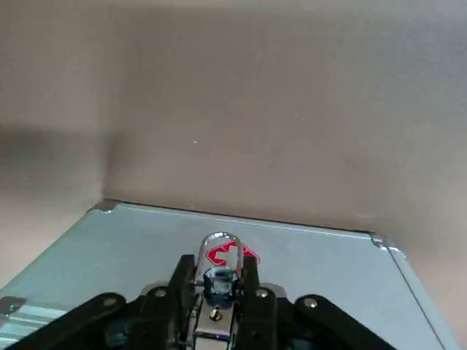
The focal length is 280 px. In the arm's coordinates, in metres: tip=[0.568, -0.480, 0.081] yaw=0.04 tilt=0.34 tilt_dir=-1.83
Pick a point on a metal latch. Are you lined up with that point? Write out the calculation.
Metal latch: pixel (220, 281)
Spot straight below the gripper: (219, 270)
Error right in the image ≈ 0.005 m
Error up in the image ≈ 0.013 m (measured parallel to the ground, though from here the point appears below the landing spot)
Image right, in the arm's axes = (cos(yaw), sin(yaw)) = (cos(0.04), sin(0.04)) = (0.999, 0.040)
Image up, in the arm's axes = (-sin(yaw), cos(yaw)) = (-0.040, 0.999)
Move = error right · image right + error up · image up = 0.005 · (0.999, 0.040) + 0.013 · (-0.040, 0.999) = (0.004, 0.013) m
New position = tip + move = (0.568, -0.480) + (0.004, 0.013) = (0.572, -0.467) m
Length of the move = √(0.004² + 0.013²) = 0.014 m
Lined up (within 0.02 m)? 0.014 < 0.02, so yes
